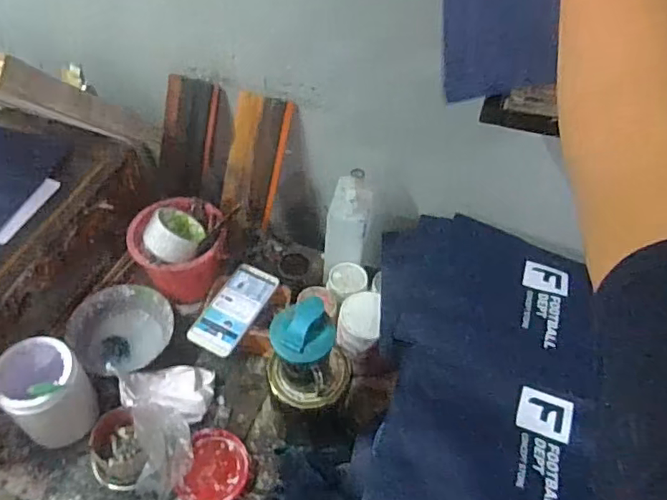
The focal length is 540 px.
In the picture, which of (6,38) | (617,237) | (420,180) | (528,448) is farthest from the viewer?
(6,38)

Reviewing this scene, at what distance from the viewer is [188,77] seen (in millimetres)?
912

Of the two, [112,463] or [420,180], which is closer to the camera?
[112,463]

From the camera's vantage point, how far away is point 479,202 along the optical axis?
0.885 m

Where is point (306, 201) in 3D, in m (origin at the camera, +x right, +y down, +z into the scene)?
(-0.051, -0.092, 1.029)

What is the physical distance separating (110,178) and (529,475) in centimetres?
76.1

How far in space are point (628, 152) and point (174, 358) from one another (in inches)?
27.25

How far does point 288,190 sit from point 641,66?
794mm

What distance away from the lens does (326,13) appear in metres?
0.785

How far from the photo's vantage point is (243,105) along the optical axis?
0.887 metres

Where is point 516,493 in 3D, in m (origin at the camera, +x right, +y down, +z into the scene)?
(0.203, 0.271, 0.617)

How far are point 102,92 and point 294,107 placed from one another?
15.85 inches

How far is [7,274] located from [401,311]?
571 mm

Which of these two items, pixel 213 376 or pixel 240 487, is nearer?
pixel 240 487

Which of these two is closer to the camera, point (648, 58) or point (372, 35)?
point (648, 58)

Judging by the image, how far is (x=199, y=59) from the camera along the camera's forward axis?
90.2 centimetres

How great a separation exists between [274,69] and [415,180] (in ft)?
0.969

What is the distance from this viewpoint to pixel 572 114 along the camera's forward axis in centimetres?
31.3

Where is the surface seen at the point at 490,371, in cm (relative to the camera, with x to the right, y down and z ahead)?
(20.4, 15.9, 72.0)

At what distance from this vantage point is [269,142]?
908 millimetres

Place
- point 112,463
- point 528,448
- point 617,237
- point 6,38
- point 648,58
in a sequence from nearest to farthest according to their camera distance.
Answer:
point 648,58, point 617,237, point 528,448, point 112,463, point 6,38

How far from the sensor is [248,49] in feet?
2.832

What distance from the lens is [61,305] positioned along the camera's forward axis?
87.2cm
